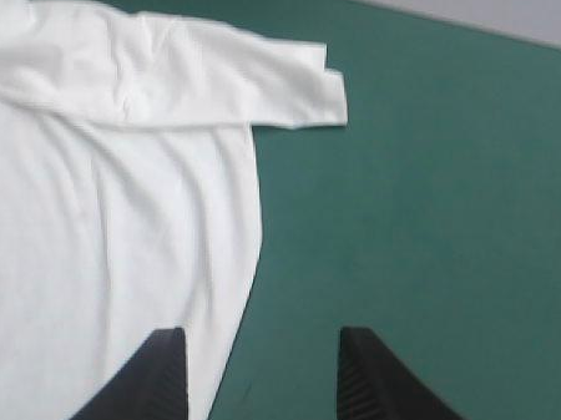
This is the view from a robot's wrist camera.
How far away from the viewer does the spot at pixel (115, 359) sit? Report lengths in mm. That's 446 mm.
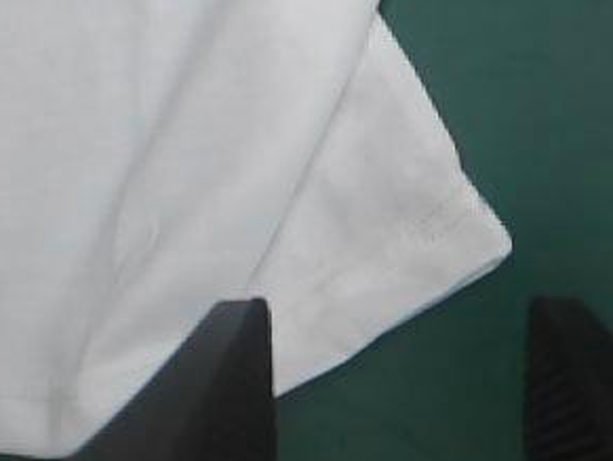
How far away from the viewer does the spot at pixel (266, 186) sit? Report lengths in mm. That's 295 mm.
